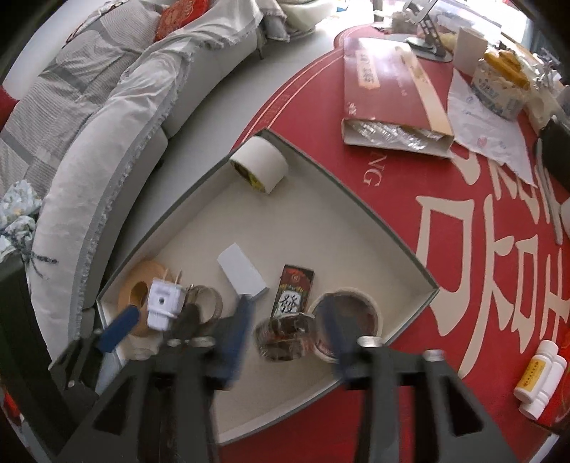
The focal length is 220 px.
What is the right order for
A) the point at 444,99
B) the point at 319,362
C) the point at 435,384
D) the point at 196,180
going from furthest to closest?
the point at 196,180, the point at 444,99, the point at 319,362, the point at 435,384

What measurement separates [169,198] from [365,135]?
88.2 cm

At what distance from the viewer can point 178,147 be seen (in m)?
0.93

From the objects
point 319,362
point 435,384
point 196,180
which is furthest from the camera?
point 196,180

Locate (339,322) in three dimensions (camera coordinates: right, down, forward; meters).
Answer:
(0.023, 0.035, 0.090)

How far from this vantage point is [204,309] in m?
0.18

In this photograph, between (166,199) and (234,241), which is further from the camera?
(166,199)

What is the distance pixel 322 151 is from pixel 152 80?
0.77 m

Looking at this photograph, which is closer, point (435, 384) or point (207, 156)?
point (435, 384)

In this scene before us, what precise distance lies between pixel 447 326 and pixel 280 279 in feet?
0.48

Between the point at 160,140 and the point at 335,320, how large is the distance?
899 mm

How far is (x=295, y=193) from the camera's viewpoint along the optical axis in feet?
0.65

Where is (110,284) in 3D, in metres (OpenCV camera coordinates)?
(-0.206, 0.048, 0.193)

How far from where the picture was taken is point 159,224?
0.638 feet

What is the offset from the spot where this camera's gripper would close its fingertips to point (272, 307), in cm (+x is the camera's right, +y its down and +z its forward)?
(-1.3, 1.6, 4.3)

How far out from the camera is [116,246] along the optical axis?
843 millimetres

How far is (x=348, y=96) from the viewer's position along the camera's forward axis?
0.665ft

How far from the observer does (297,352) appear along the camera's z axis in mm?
131

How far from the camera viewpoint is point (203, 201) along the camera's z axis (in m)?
0.21

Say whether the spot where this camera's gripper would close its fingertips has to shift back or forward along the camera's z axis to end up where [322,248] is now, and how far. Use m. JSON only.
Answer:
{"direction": "forward", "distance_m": 0.049}

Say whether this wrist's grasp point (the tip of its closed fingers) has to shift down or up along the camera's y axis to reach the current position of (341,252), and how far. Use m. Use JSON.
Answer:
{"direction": "up", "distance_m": 0.029}

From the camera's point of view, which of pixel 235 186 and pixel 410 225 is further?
pixel 235 186

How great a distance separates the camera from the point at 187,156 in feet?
2.93

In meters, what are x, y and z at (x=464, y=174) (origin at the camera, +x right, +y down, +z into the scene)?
(0.189, -0.073, 0.169)

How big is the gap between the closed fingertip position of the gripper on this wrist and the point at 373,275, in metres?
0.08

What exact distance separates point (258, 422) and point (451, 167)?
0.993ft

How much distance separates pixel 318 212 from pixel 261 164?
64 mm
